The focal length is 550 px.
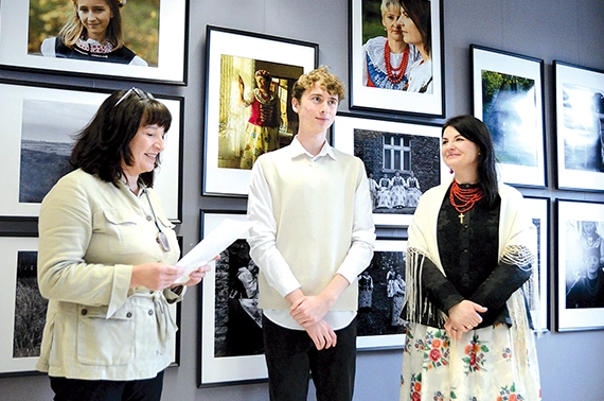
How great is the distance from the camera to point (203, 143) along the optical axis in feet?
7.55

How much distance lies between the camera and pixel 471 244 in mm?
2039

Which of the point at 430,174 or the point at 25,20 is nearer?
the point at 25,20

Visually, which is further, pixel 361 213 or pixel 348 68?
pixel 348 68

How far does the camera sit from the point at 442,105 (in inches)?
110

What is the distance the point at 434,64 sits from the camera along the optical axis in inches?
110

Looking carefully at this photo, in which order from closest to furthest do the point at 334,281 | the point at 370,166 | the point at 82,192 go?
1. the point at 82,192
2. the point at 334,281
3. the point at 370,166

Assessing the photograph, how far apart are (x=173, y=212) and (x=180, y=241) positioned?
121mm

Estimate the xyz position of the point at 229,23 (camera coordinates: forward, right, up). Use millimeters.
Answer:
(2412, -316, 769)

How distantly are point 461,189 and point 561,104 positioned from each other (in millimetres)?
1381

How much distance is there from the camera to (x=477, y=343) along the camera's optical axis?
78.1 inches

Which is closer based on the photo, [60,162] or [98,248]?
[98,248]

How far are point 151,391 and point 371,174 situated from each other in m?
1.48

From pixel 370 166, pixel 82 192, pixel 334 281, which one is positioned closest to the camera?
pixel 82 192

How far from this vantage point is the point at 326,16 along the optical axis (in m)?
2.59

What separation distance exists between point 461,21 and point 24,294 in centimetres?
243

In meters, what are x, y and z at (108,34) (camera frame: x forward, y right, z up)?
(2.20, -0.77, 0.66)

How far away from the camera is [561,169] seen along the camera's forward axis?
10.0 feet

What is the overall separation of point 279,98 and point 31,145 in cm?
101

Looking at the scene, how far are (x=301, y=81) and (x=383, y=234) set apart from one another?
911 mm

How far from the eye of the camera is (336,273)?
1956 mm

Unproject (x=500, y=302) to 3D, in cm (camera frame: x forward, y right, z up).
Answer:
(194, 70, -36)

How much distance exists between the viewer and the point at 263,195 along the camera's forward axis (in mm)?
1987
